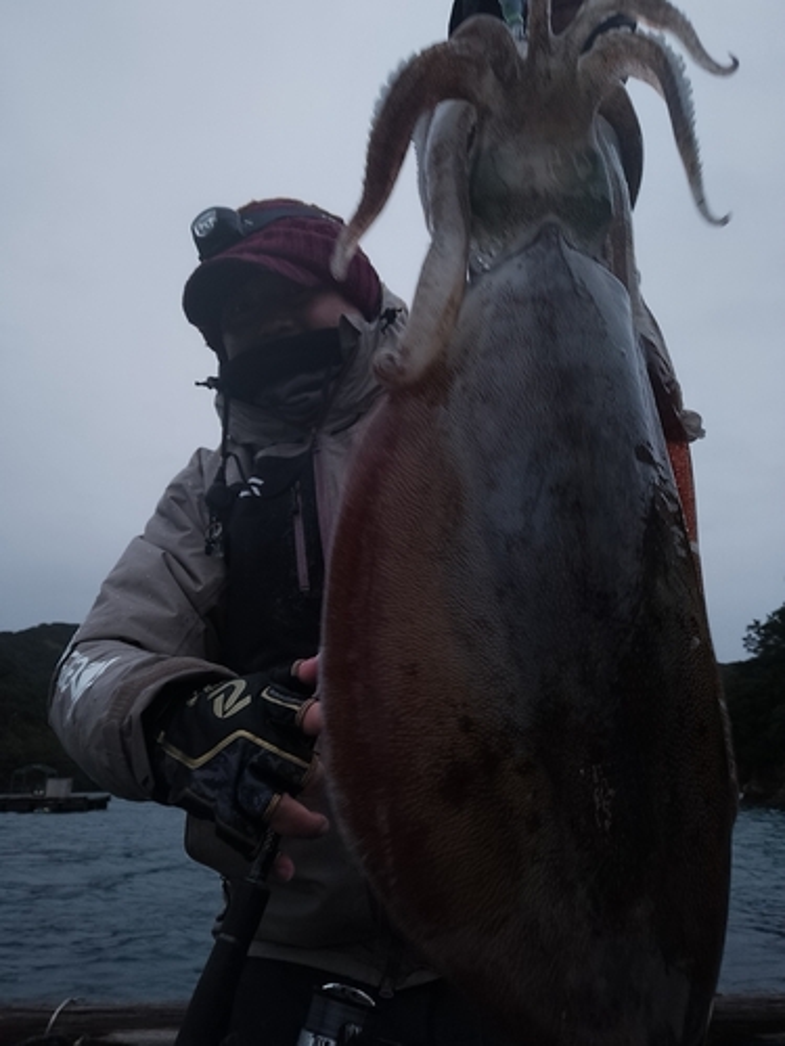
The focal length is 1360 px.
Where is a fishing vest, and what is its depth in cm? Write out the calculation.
Pixel: (271, 565)
Opposite edges: (266, 670), (275, 459)
Apparent size = sqrt((275 - 266)^2 + (670 - 459)^2) = 211 px
Physical size ≈ 24.4 cm
Depth = focal length * physical size / apparent size = 1360 * 24.4 / 211 = 157.3 cm
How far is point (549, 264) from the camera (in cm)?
110.2
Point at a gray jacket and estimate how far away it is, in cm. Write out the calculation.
Pixel: (183, 649)
Opposite edges: (233, 404), (252, 950)
Apparent size = sqrt((252 - 233)^2 + (950 - 404)^2) = 546 px
Physical size ≈ 59.5 cm
Depth = focal length * physical size / apparent size = 1360 * 59.5 / 546 = 148.2 cm
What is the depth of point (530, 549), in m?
1.031
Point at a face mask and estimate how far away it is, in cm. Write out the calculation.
Pixel: (287, 375)
Opposite edges: (220, 390), (342, 362)
Apparent size = sqrt((342 - 220)^2 + (390 - 362)^2) = 125 px
Physical size ≈ 15.0 cm
Depth = focal length * physical size / apparent size = 1360 * 15.0 / 125 = 163.2 cm
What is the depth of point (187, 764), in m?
1.252
